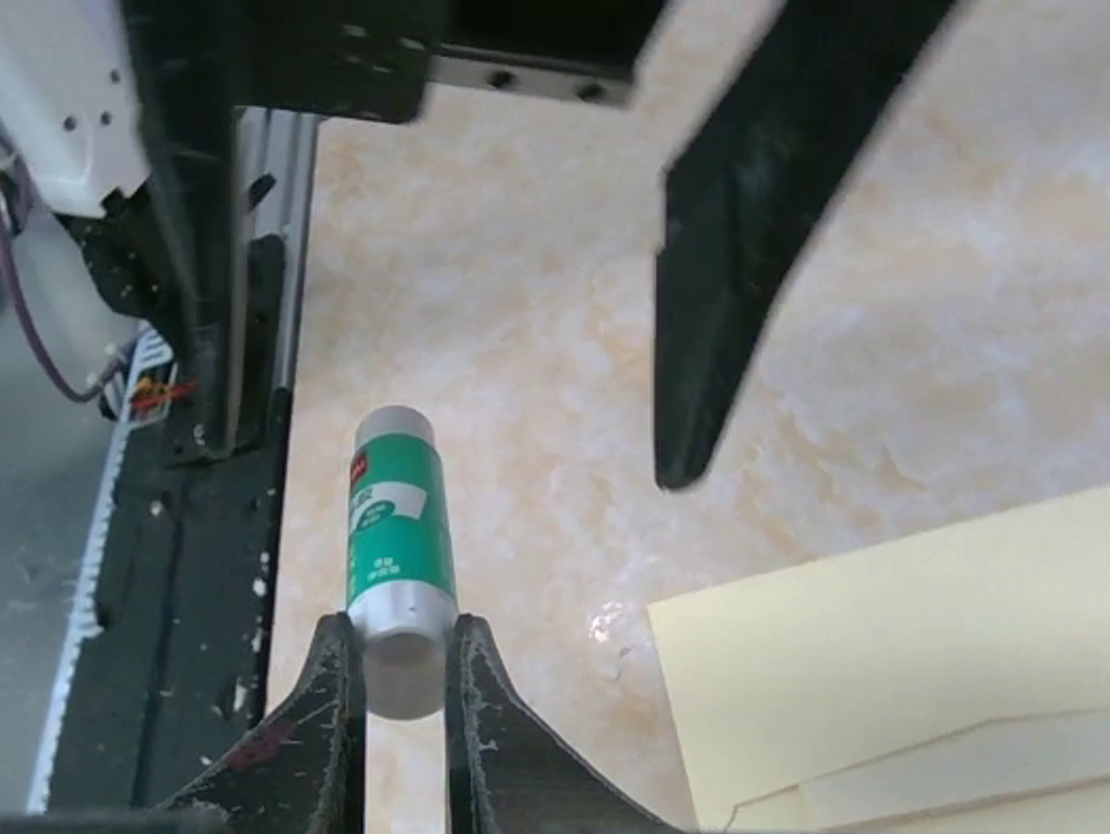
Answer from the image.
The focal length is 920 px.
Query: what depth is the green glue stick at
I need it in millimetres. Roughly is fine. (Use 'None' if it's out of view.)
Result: 159
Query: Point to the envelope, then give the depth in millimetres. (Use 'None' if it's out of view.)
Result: [1005, 636], 342mm
